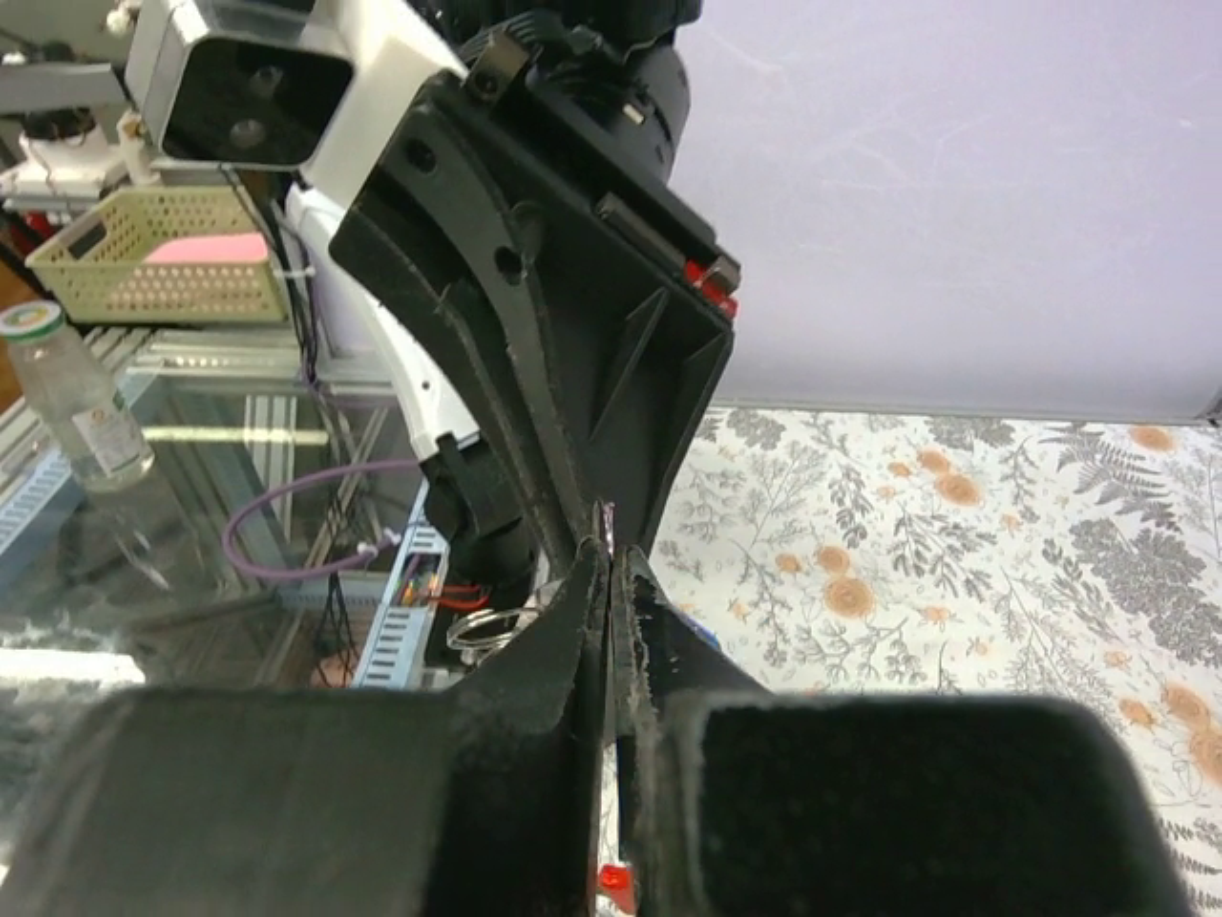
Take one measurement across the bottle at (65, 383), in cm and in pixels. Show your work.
True size ≈ 17.2 cm
Opposite edges: (16, 308), (131, 483)
Size in pixels = √((131 - 16)² + (483 - 308)²) = 209 px
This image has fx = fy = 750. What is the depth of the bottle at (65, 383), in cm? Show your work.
Distance from the camera = focal length × true size / size in pixels = 750 × 17.2 / 209 = 61.7 cm
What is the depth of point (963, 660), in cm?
55.5
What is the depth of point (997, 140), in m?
0.657
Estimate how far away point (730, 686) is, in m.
0.079
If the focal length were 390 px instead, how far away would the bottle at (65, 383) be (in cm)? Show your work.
Distance from the camera = focal length × true size / size in pixels = 390 × 17.2 / 209 = 32.1 cm
